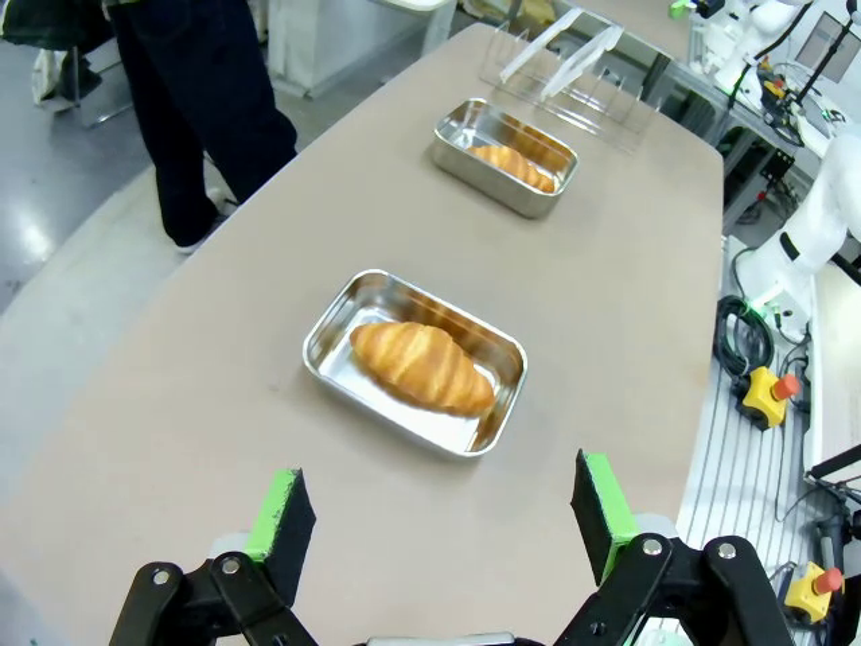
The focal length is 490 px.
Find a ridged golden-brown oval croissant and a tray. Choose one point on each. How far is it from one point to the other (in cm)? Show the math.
Ridged golden-brown oval croissant: pixel (417, 360), depth: about 43.6 cm
Tray: pixel (374, 295), depth: about 48.4 cm
Difference in the image plane: about 7.6 cm
Depth difference = 48.4 - 43.6 = 4.8 cm
Total distance = sqrt(difference in the image plane^2 + depth difference^2) = sqrt(7.6^2 + 4.8^2) = 9.0 cm
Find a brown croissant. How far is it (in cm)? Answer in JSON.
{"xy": [503, 158], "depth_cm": 61.3}
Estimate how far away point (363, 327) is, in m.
0.46
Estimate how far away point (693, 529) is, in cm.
59.0
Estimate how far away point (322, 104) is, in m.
2.00
